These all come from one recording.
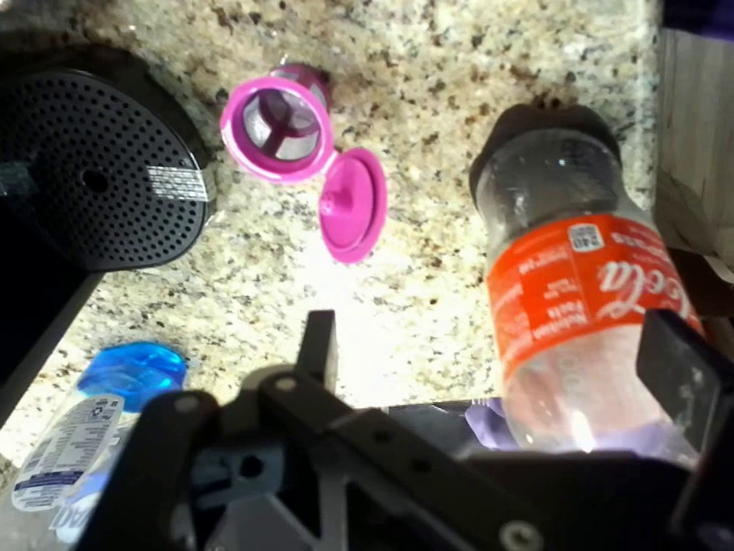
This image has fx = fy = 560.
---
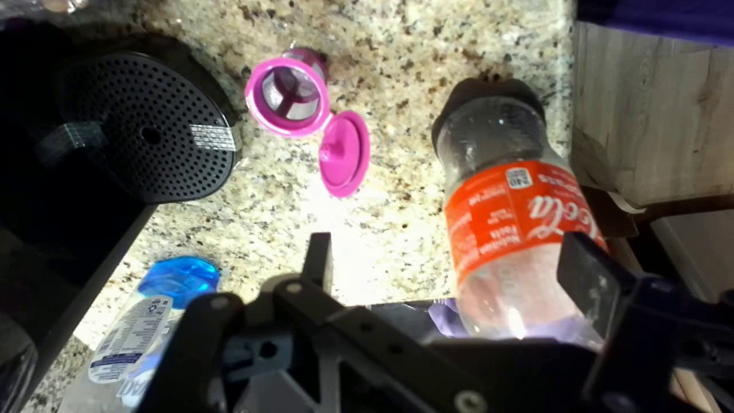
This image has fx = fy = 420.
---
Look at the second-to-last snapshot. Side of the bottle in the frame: left.
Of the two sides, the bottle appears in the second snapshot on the left.
